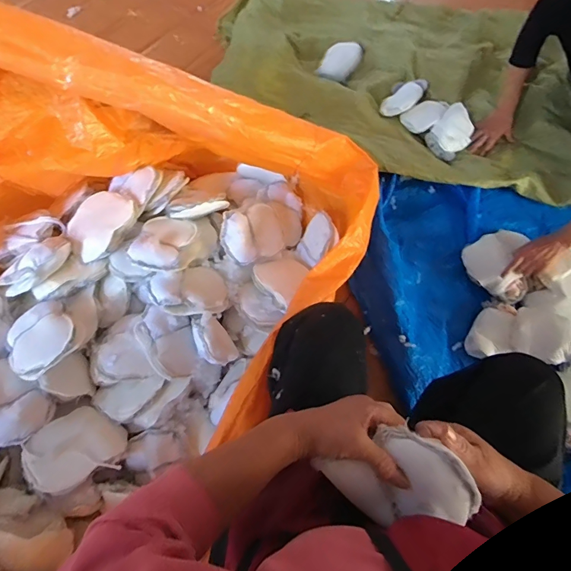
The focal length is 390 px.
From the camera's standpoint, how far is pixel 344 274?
2.821ft

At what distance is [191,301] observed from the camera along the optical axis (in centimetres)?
86.5

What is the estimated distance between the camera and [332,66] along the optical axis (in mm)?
1348

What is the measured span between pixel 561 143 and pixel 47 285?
4.804 ft

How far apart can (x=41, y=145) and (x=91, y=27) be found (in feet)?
3.485

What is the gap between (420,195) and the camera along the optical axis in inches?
46.89

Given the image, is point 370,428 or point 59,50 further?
point 59,50

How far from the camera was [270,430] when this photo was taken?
415mm

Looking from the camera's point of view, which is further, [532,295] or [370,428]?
[532,295]

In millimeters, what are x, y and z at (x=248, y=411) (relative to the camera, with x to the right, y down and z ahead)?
(-62, 209, 654)

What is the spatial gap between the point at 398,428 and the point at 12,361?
2.457 ft

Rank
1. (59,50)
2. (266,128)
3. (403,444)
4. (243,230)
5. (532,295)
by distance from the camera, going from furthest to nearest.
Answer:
(532,295) → (243,230) → (266,128) → (59,50) → (403,444)

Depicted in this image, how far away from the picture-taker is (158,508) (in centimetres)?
34.5

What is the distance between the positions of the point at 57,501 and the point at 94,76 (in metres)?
0.753

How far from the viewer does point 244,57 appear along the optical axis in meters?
1.359

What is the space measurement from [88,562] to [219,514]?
112 millimetres

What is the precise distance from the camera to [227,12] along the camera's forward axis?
57.95 inches

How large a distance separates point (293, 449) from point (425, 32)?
1.614m

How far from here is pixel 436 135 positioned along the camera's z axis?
1.220 meters

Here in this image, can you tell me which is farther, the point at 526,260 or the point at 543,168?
the point at 543,168

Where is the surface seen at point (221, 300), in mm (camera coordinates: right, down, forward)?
(-144, 34, 884)

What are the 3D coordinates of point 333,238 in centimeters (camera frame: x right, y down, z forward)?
(12.1, -11.8, 98.2)

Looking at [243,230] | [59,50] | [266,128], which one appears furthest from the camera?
[243,230]
